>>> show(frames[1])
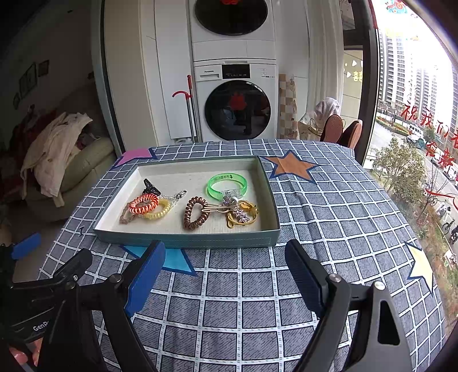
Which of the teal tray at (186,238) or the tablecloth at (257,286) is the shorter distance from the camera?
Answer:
The nearer one is the tablecloth.
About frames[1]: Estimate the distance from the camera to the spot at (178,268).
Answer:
That's 21.5cm.
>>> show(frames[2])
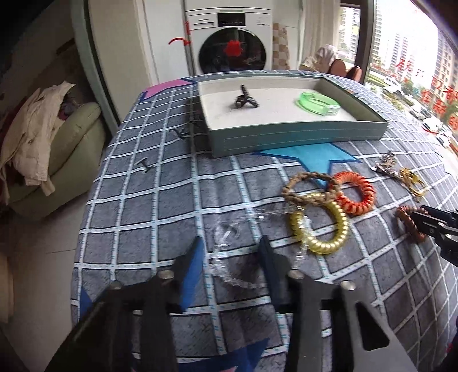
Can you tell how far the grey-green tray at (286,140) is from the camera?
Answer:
18.6cm.
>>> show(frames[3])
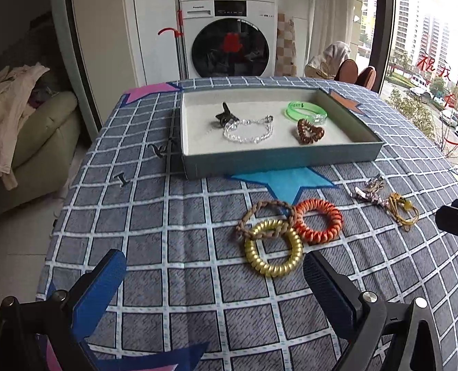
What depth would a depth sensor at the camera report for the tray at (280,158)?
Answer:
24.0cm.
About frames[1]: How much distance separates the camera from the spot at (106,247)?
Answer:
The spot at (106,247) sits about 24.1cm away.
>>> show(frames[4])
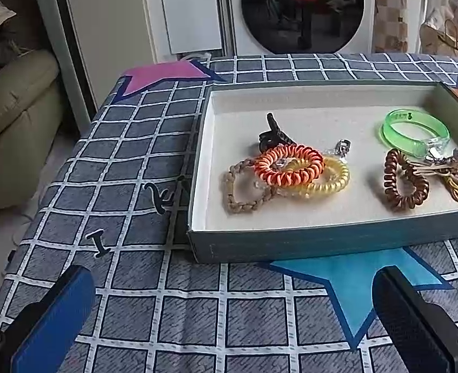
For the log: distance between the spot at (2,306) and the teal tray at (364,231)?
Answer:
That's roughly 27.5cm.
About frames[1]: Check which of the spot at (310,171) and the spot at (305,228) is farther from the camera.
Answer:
The spot at (310,171), I'd say.
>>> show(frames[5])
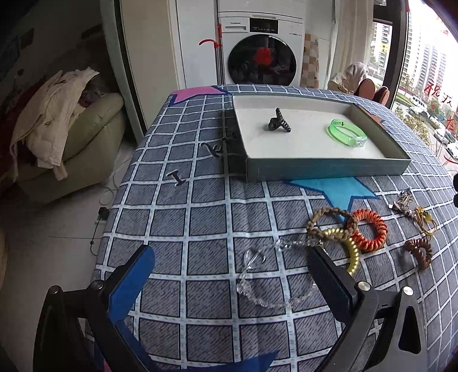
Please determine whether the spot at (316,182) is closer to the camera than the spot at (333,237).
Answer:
No.
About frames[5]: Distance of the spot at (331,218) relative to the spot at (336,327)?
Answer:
Approximately 11.2cm.
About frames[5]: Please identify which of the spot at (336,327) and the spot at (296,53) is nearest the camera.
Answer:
The spot at (336,327) is nearer.
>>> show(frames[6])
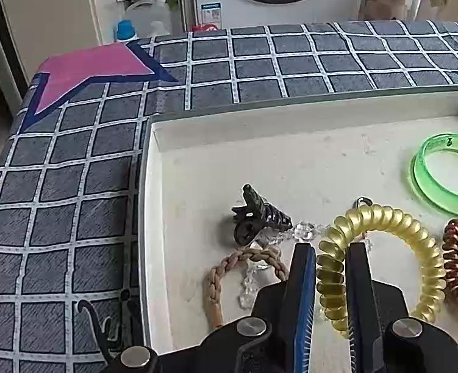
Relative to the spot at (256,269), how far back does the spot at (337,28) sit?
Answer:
It's 17.9cm deeper.
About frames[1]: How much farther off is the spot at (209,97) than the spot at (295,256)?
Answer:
104.5cm more distance.
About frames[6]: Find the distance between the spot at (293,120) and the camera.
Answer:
Its depth is about 27.6cm.
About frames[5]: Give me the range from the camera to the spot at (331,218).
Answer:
Maybe 17.0cm.
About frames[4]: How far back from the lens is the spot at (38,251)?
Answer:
Depth: 25.1cm.
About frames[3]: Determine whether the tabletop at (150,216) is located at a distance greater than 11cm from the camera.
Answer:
Yes.
